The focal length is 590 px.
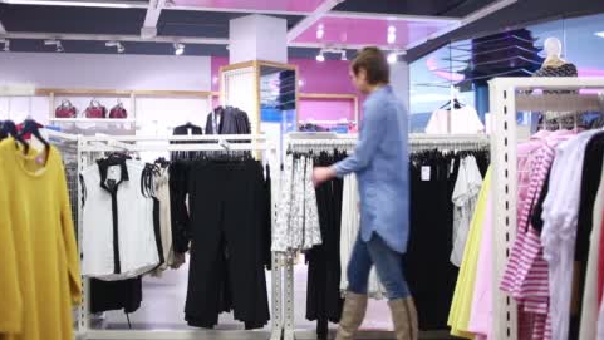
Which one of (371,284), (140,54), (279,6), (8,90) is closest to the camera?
(8,90)

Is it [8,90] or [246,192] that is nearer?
[8,90]

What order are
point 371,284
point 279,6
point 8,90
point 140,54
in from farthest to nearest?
point 140,54 > point 279,6 > point 371,284 > point 8,90

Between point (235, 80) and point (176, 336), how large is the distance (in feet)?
14.1

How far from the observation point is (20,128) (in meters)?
2.29

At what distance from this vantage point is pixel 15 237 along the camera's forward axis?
5.80 ft

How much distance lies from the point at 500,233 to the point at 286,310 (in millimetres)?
2140

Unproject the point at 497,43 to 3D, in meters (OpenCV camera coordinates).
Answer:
(2.59, -1.68, 7.97)

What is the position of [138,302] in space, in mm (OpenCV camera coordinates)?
(-1154, 941, 4130)

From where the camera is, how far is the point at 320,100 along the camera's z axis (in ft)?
34.8

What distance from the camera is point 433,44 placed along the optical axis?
378 inches

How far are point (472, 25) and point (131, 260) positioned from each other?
635cm

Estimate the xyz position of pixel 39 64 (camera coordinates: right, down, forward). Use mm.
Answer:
(-4264, -1715, 9453)

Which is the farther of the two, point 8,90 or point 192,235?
point 192,235

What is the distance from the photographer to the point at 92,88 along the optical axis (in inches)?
372

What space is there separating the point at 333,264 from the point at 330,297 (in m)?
0.21

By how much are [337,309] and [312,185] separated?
0.79 metres

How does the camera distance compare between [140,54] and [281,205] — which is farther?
[140,54]

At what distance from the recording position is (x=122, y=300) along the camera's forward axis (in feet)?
13.2

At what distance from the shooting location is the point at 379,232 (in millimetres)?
2821

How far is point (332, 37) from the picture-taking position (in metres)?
8.76

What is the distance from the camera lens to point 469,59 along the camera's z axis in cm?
840

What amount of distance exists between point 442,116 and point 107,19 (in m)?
5.62
